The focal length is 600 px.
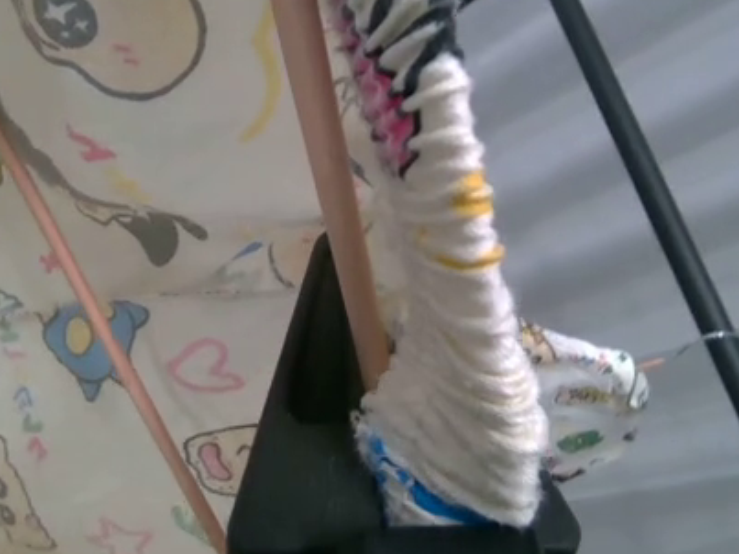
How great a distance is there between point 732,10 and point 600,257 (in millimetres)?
439

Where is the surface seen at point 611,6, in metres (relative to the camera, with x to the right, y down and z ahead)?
(0.422, -0.477, 1.062)

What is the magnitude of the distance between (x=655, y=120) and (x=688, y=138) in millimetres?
59

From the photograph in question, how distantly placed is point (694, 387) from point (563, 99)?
544 millimetres

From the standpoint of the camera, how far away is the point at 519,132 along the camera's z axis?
3.852 ft

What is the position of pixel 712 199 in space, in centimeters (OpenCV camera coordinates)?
(54.3, -12.6, 99.0)

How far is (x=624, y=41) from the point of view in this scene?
3.466 feet

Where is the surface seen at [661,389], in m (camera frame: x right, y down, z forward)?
(0.473, 0.183, 1.020)

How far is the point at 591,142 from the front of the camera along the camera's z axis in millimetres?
1095

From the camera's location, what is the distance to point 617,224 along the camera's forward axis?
3.539 feet

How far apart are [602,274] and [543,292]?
0.363 ft

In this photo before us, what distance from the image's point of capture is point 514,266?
118.0cm

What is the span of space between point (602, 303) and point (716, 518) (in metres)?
0.375

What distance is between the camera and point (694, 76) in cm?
100.0

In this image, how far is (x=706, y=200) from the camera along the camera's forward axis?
3.263 ft

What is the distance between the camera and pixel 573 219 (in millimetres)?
1126

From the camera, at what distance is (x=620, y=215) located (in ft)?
3.522

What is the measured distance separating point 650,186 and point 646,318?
0.594 meters
